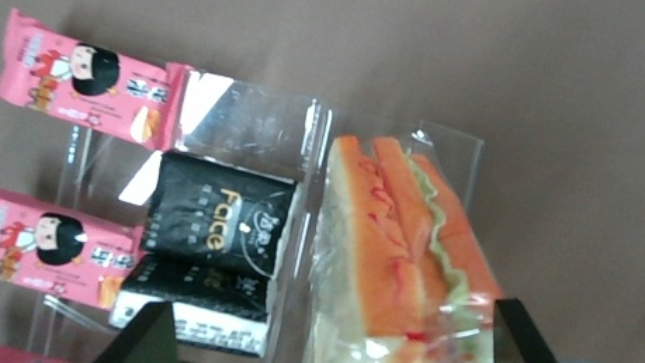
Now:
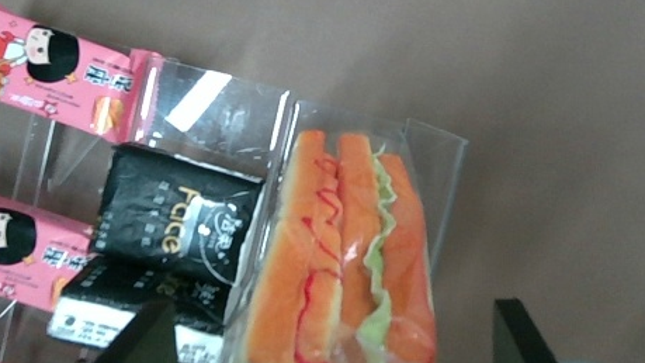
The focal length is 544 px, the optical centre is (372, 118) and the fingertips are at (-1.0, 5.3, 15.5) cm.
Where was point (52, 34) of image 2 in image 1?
[95, 51]
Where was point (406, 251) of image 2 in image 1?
[458, 237]
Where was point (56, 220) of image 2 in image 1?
[99, 222]
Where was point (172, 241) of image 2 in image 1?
[216, 238]
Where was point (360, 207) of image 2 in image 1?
[409, 202]
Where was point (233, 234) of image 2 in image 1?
[271, 231]
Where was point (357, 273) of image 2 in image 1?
[426, 258]
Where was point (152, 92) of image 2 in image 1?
[188, 102]
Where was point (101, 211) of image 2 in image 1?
[151, 213]
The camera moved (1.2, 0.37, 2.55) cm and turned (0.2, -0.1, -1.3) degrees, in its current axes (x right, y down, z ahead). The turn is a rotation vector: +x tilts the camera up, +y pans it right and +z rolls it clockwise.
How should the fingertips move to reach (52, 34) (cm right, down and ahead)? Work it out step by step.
Match in image 1: (95, 51)
Lens distortion: small
Without the rotation = (95, 51) rotated by (-0.2, 0.1, 1.3) degrees = (98, 47)
Parallax in x = 98 - 52 = 46 px
Pixels from centre = 98 - 372 = -274 px
Depth = (focal length * move right - pixels from centre * move ahead) / parallax = (544 * 1.2 - (-274) * 2.55) / 46 = (652.8 - (-698.7)) / 46 = 1351.5 / 46 = 29.4 cm
Right of the camera: about -17.6 cm
Down from the camera: about -4.6 cm
Offset = (right, down, depth) - fingertips = (-17.6, -4.6, 29.4) - (-1.0, 5.3, 15.5) = (-16.6, -9.9, 13.9) cm
Between the fingers? no
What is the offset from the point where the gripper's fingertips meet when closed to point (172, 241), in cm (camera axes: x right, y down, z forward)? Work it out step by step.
Match in image 1: (216, 238)
Lens distortion: small
Without the rotation = (216, 238) rotated by (-0.2, 0.1, 1.3) degrees = (214, 236)
Parallax in x = 214 - 172 = 42 px
Pixels from centre = 214 - 372 = -158 px
Depth = (focal length * move right - pixels from centre * move ahead) / parallax = (544 * 1.2 - (-158) * 2.55) / 42 = (652.8 - (-402.9)) / 42 = 1055.7 / 42 = 25.1 cm
Right of the camera = (x - centre x) * depth / focal length = (172 - 372) * 25.1 / 544 = -9.2 cm
Down from the camera = (y - centre y) * depth / focal length = (241 - 118) * 25.1 / 544 = 5.7 cm
Offset = (right, down, depth) - fingertips = (-9.2, 5.7, 25.1) - (-1.0, 5.3, 15.5) = (-8.2, 0.4, 9.6) cm
Between the fingers? no
